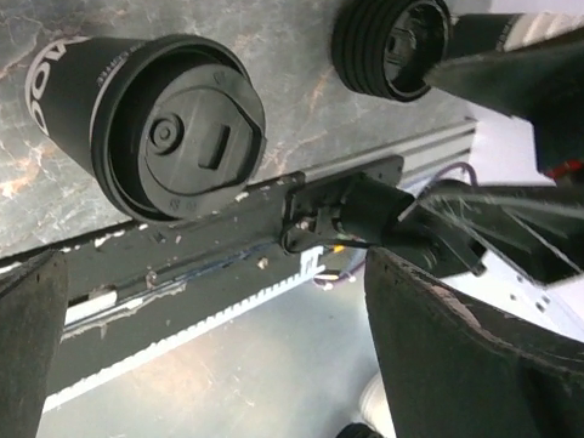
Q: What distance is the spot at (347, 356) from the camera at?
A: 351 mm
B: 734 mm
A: B
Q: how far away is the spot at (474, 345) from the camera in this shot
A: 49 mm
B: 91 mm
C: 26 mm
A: B
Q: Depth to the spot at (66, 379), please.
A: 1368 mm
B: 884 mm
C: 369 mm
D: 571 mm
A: C
